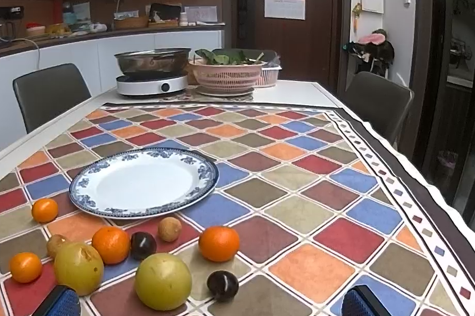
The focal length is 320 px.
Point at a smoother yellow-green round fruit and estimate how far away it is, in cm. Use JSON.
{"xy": [161, 278], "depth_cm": 24.6}
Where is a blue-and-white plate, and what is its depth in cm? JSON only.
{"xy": [144, 183], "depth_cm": 46.1}
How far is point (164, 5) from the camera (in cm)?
205.8
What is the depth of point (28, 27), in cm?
156.0
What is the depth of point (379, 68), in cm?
191.7
